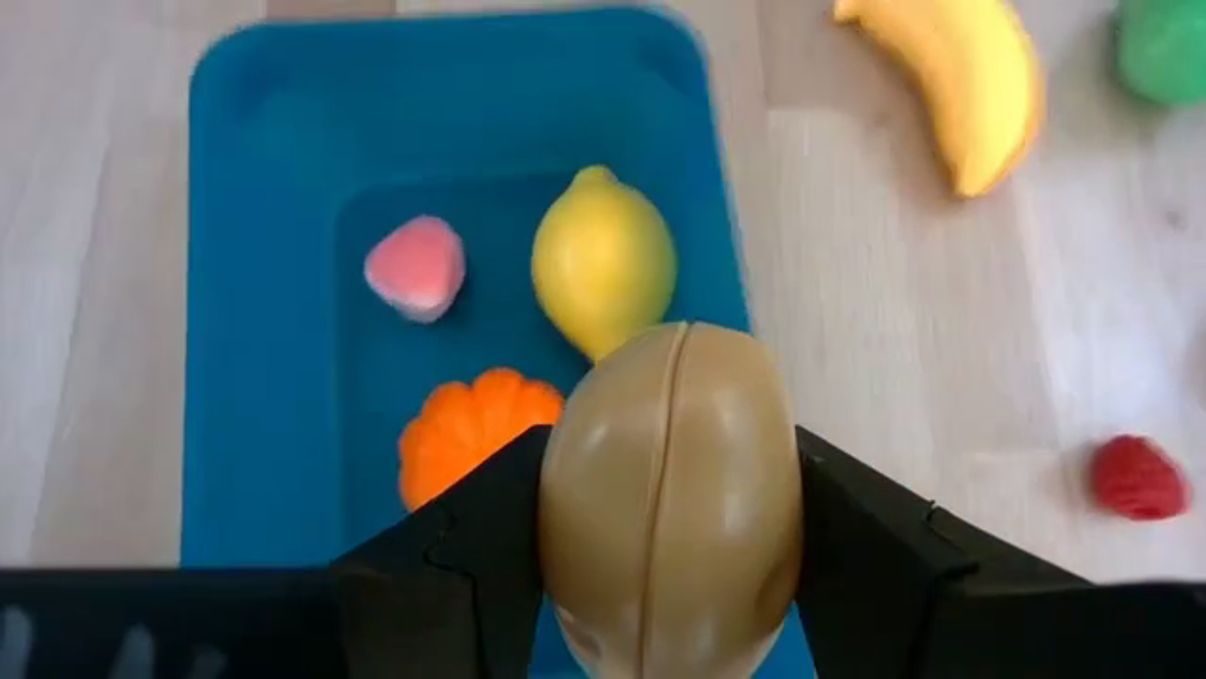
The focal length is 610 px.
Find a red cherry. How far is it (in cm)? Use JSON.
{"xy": [1137, 478], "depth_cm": 19.3}
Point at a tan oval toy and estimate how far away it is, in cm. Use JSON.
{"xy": [671, 498], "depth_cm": 7.4}
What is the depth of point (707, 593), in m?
0.073
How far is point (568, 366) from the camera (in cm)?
20.2
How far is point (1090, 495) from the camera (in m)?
0.208
